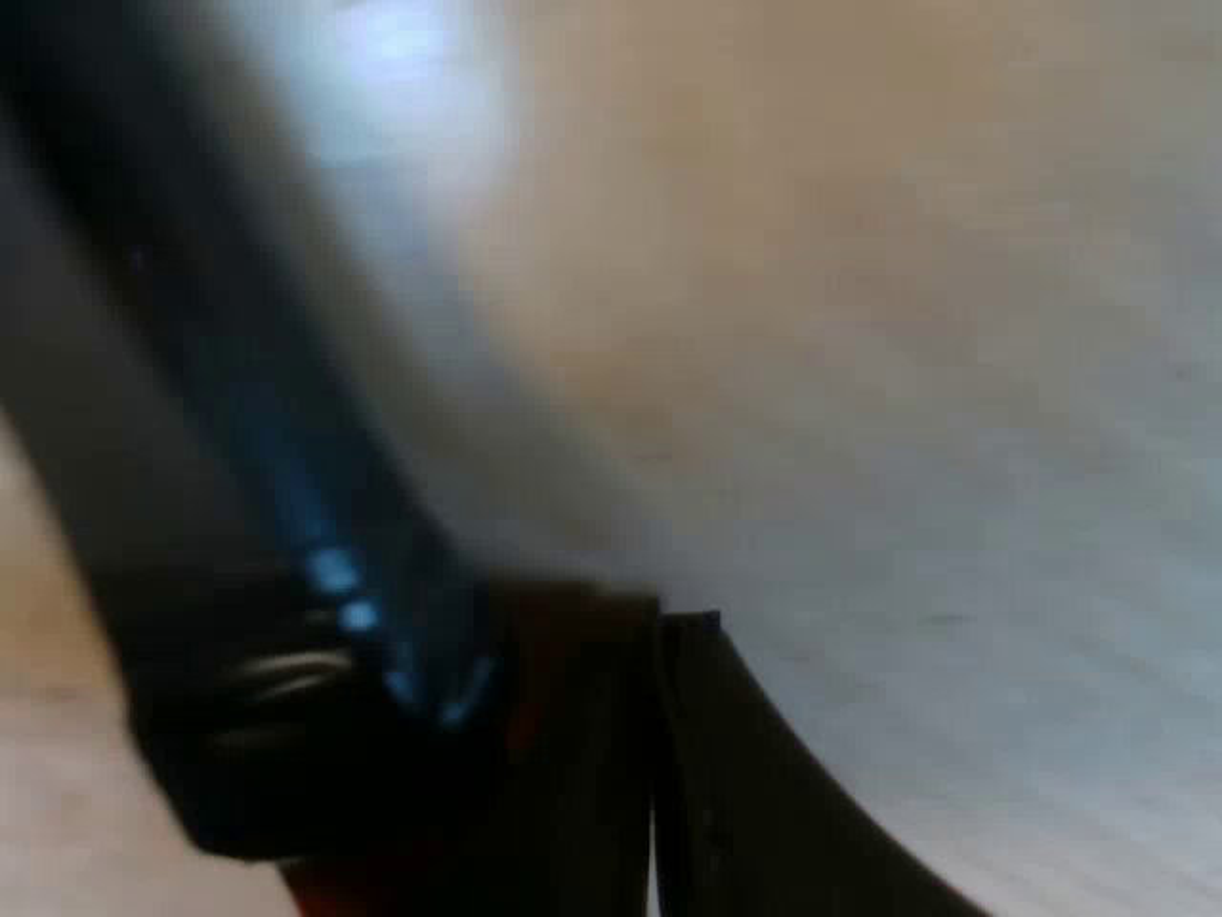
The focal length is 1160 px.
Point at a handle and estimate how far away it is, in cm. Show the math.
Location: (230, 478)
Opposite edges: (37, 480), (329, 357)
Span in pixels = sqrt((329 - 37)**2 + (480 - 357)**2) = 317 px
Real span ~ 2.5 cm
Distance = focal length * real span / span in pixels = 1160 * 2.5 / 317 = 9.1 cm
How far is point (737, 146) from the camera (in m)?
0.098
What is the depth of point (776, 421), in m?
0.110
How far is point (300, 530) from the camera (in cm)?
9.1
